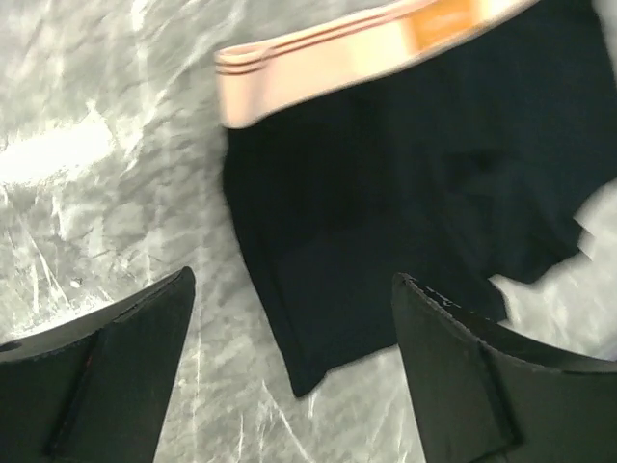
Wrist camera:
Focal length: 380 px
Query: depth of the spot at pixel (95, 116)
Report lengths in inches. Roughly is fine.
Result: The spot at pixel (95, 116) sits about 7 inches away.
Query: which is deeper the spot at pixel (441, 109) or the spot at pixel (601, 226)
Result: It would be the spot at pixel (601, 226).
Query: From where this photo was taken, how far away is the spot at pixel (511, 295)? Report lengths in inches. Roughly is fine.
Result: Looks like 12 inches.
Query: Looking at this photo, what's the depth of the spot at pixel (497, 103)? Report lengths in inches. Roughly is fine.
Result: Around 10 inches.
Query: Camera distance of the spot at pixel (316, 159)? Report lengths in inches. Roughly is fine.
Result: The depth is 9 inches.
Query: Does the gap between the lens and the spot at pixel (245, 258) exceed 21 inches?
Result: nope
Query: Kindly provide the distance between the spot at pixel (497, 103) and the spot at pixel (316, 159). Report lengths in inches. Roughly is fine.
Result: 6 inches
